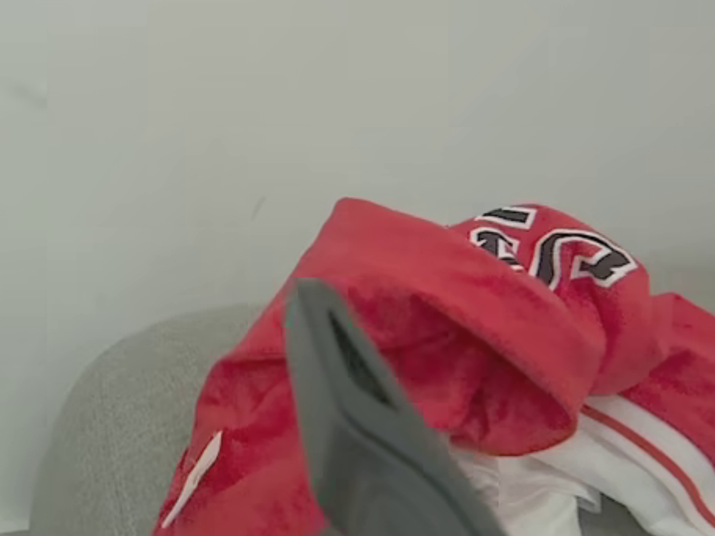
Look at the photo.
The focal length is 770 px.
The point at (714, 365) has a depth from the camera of twenty-nine centimetres.
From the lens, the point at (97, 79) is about forty-eight centimetres away.
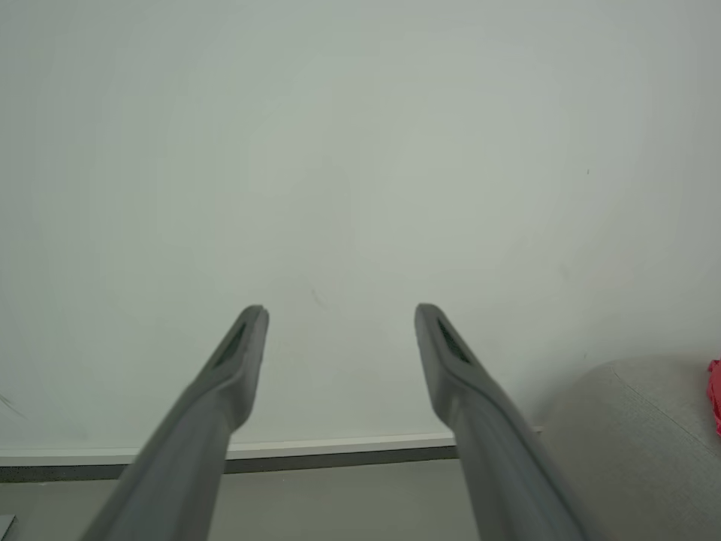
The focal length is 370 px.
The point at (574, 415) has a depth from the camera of sixty centimetres.
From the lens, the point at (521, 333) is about sixty-nine centimetres away.
